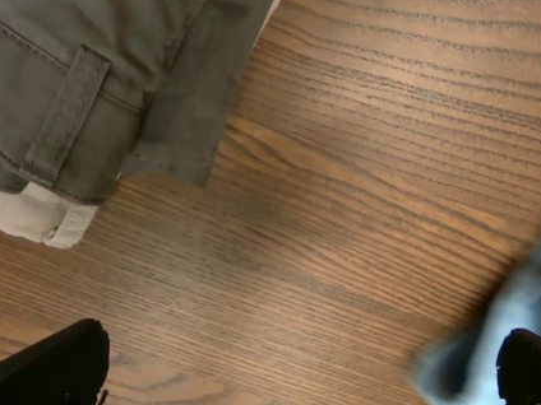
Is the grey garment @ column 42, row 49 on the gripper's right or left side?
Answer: Left
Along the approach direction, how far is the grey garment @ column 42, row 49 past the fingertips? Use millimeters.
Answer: 66mm
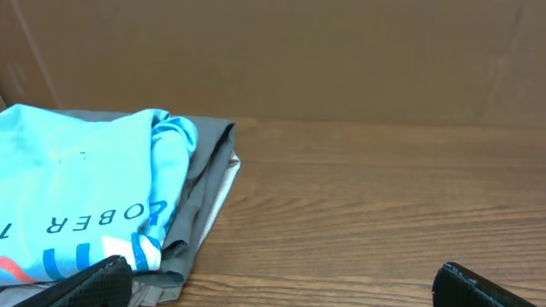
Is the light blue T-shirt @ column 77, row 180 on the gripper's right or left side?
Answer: Left
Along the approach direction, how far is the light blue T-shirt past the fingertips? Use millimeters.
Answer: 152mm
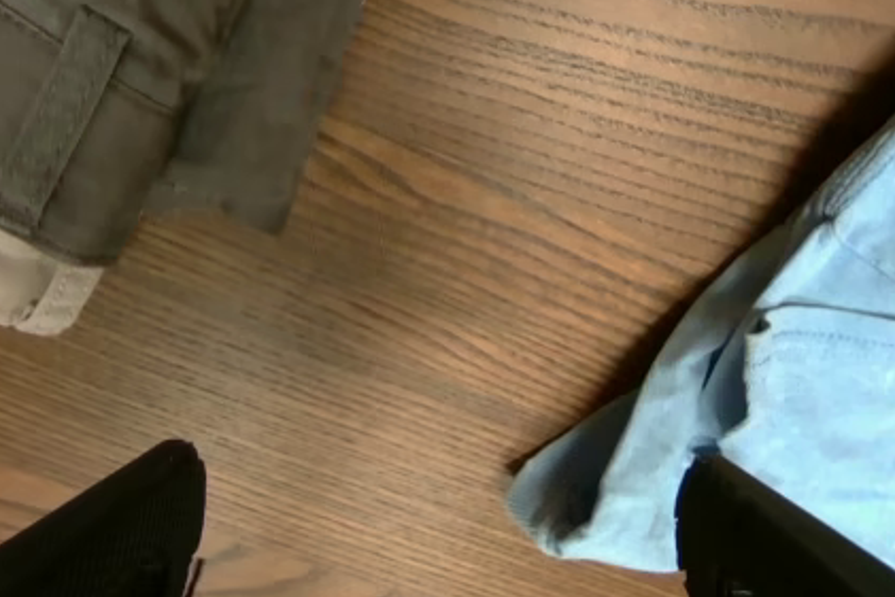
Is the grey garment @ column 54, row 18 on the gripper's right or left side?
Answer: Left
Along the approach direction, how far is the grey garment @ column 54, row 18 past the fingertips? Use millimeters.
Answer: 66mm
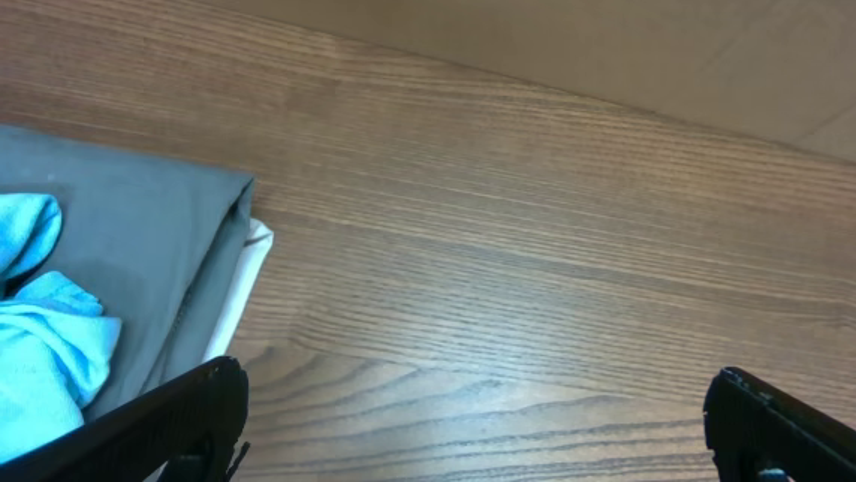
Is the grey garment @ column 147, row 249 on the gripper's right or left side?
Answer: Left
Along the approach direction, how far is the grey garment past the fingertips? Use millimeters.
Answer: 135mm
